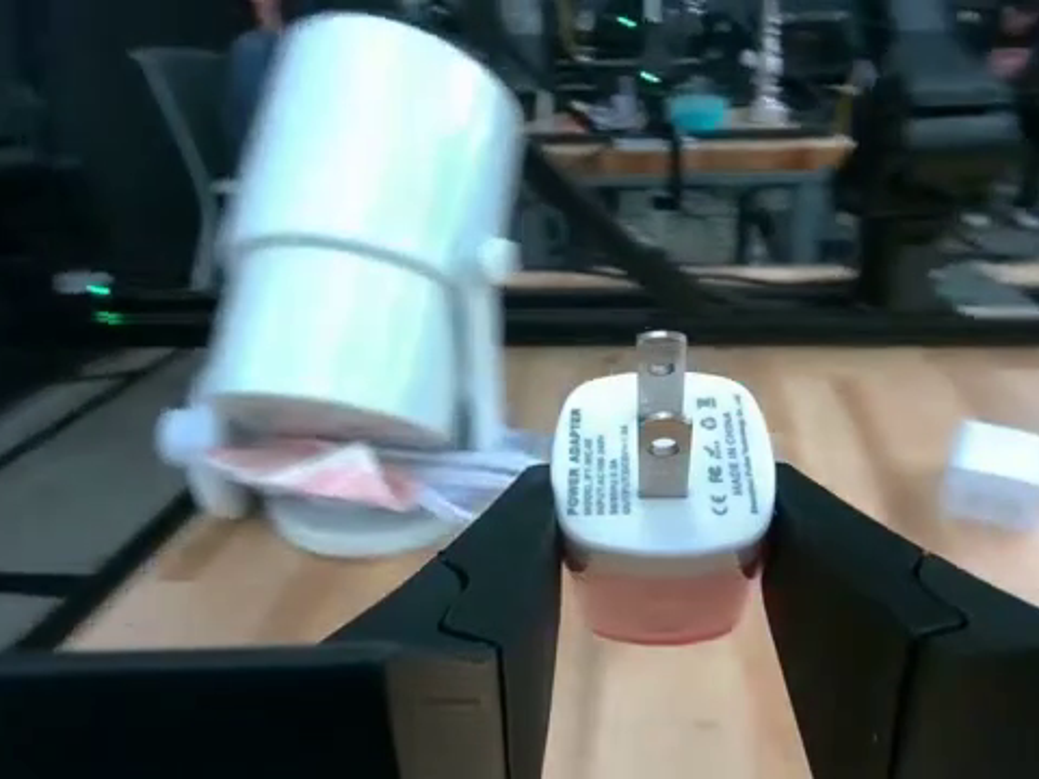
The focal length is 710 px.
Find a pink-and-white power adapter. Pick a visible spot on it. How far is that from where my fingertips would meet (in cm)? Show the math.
Where the fingertips would meet: at (676, 503), depth ≈ 10.9 cm
Pink-and-white power adapter: at (663, 503), depth ≈ 9.3 cm
Ahead = object depth − fingertip depth = 9.3 − 10.9 = -1.6 cm
Right of the fingertips ≈ -0.3 cm
Down from the fingertips ≈ -0.3 cm
Straight-line distance = √(ahead² + right² + down²) = √((-1.6)² + (-0.3)² + (-0.3)²) = 1.7 cm
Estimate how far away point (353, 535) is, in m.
0.277
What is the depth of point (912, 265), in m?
0.439
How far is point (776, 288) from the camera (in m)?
0.511
